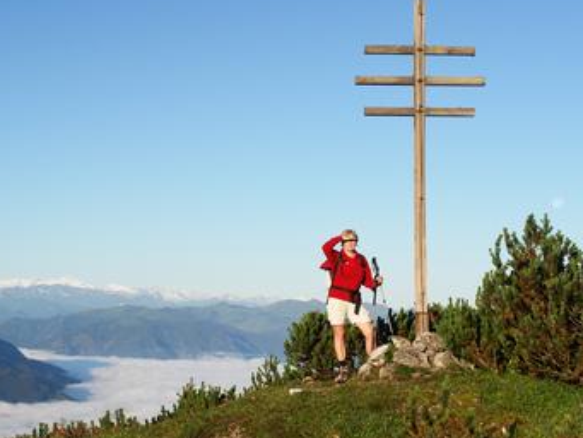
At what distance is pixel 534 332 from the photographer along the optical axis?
14.7 metres

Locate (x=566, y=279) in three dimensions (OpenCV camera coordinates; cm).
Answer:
(472, 104, 1478)

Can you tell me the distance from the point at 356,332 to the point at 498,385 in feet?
17.2

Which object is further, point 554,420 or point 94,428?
point 94,428

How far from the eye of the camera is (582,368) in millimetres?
14174

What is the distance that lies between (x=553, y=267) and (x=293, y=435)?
17.9 feet

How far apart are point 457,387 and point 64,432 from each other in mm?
8665

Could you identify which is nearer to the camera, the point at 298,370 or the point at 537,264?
the point at 537,264

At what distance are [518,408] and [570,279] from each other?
2.80 m

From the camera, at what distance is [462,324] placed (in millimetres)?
16936

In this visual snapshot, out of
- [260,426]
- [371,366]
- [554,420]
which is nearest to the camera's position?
[554,420]

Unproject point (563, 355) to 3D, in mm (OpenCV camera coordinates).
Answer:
(4512, 2253, 14367)

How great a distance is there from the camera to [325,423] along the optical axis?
1364 centimetres

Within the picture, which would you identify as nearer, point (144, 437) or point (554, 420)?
point (554, 420)

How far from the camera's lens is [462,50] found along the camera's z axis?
19.1 meters

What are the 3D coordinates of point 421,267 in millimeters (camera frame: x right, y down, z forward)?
(2767, 1034, 18314)

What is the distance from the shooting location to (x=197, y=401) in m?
18.4

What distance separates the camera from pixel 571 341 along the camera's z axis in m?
14.3

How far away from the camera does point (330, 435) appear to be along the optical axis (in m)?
13.2

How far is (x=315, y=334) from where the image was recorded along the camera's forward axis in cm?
1939

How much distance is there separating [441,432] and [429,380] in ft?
23.9

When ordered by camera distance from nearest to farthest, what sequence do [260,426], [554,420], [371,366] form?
[554,420] → [260,426] → [371,366]

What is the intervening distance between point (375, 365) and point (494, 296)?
9.53 ft
